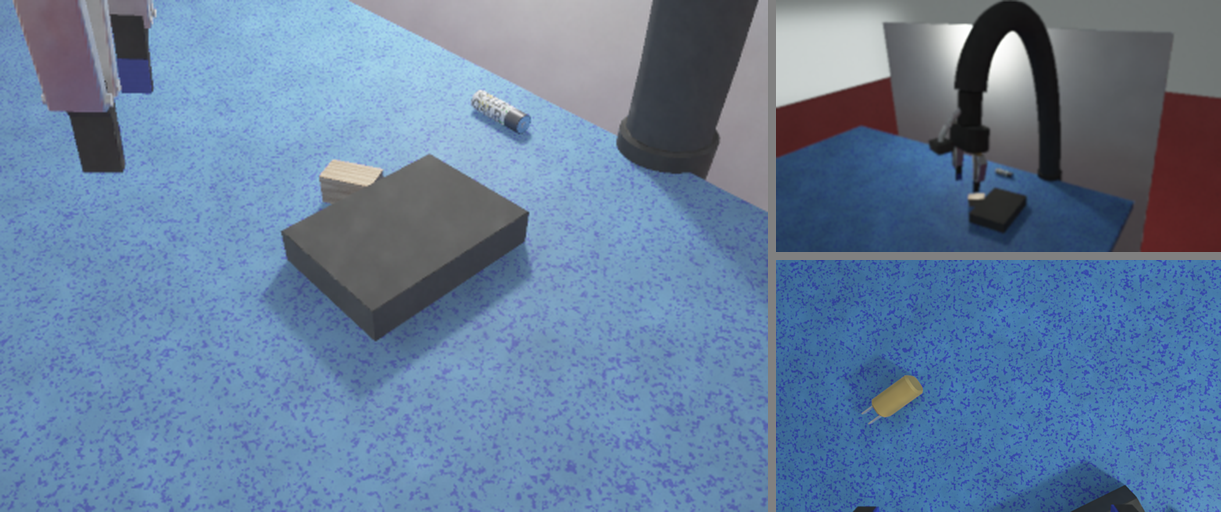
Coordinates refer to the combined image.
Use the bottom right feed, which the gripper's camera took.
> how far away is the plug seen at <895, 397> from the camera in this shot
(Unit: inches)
~11.2 inches
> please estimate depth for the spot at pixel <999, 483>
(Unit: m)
~0.301 meters
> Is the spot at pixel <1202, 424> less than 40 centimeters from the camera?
Yes
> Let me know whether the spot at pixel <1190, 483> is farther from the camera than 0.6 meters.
No
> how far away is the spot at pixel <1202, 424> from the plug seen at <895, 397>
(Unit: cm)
~30.3 centimeters
